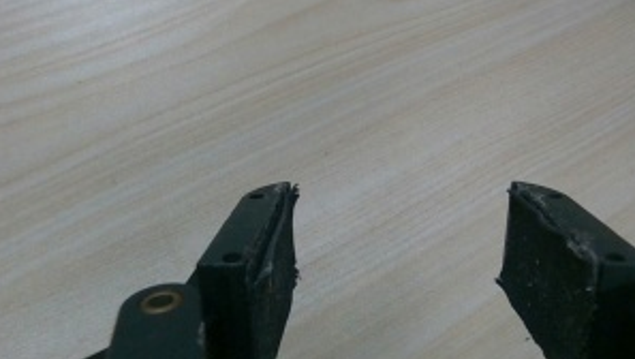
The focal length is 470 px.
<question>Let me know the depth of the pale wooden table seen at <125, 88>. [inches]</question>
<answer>7.3</answer>
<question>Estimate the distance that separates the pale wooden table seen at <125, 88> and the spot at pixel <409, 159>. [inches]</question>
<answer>4.4</answer>
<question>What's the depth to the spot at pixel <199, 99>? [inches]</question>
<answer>7.3</answer>
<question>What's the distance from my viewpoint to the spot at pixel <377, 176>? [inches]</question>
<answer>6.7</answer>
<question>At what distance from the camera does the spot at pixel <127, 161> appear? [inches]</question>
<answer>6.8</answer>
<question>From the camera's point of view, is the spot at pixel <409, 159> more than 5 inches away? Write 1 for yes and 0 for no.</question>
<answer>1</answer>
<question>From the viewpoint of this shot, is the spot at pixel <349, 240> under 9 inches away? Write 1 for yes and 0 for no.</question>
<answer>1</answer>
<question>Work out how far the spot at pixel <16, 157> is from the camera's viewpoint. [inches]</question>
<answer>6.8</answer>
